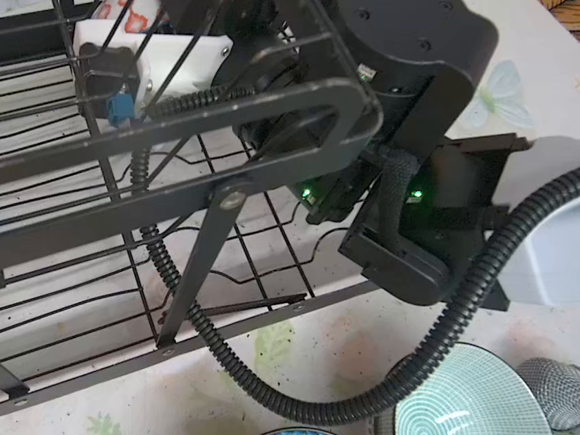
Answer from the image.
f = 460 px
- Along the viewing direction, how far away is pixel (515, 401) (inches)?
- About 13.9 in.
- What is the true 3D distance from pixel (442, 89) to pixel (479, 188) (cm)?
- 6.2 cm
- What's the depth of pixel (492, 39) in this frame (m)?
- Roughly 0.219 m.
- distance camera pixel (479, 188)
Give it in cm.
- It's 25.7 cm away.
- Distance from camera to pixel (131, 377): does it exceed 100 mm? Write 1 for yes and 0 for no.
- 1
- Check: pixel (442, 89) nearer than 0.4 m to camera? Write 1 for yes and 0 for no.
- 1
